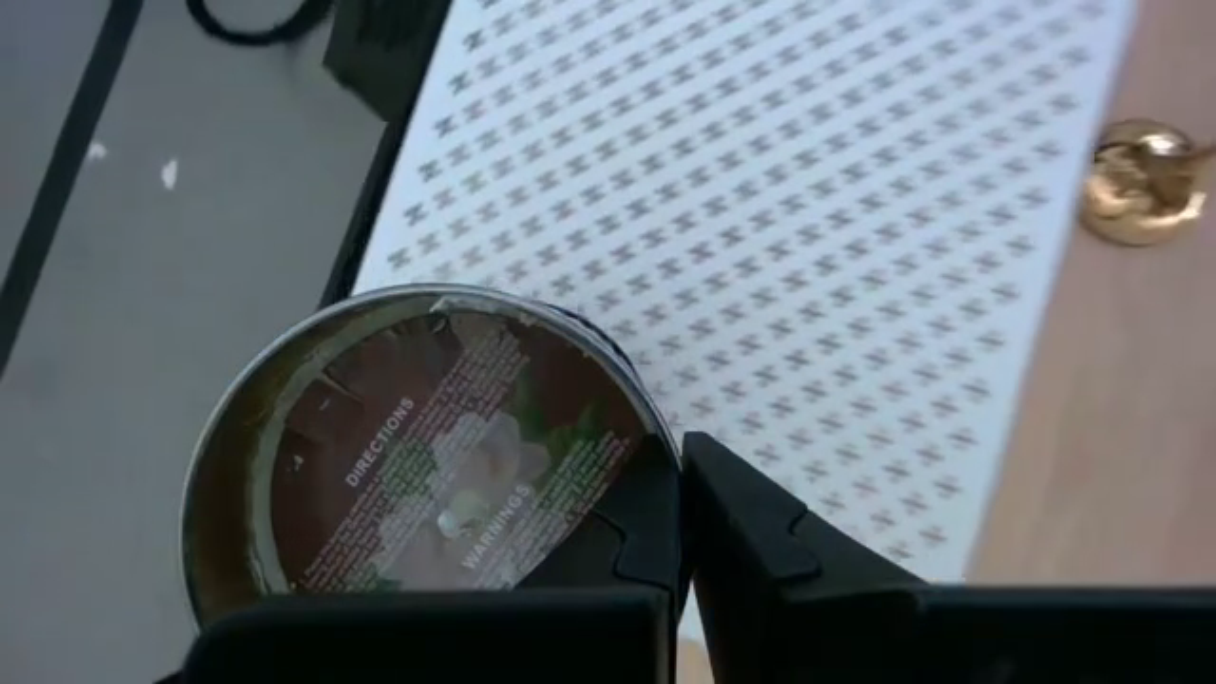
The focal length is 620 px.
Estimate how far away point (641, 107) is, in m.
0.202
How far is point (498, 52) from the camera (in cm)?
20.6
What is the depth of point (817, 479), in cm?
19.1
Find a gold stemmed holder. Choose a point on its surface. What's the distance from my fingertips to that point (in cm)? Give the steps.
Where the fingertips would meet: pixel (670, 454), depth ≈ 11.0 cm
Gold stemmed holder: pixel (1142, 202), depth ≈ 31.5 cm
Forward = object depth - fingertip depth = 31.5 - 11.0 = 20.5 cm
Right of the fingertips ≈ 26.4 cm
Down from the fingertips ≈ -9.4 cm
Straight-line distance = √(forward² + right² + down²) = √(20.5² + 26.4² + (-9.4)²) = 34.7 cm
